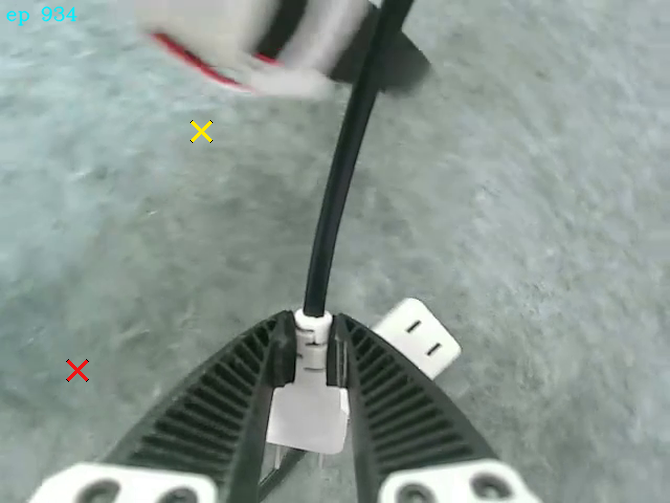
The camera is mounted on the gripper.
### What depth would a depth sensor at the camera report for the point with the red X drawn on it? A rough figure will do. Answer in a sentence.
It's roughly 194 mm from the lens.

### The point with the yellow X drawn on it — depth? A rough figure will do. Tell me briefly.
222 mm from the camera.

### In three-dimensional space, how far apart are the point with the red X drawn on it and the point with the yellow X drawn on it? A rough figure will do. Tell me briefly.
Somewhere around 116 mm.

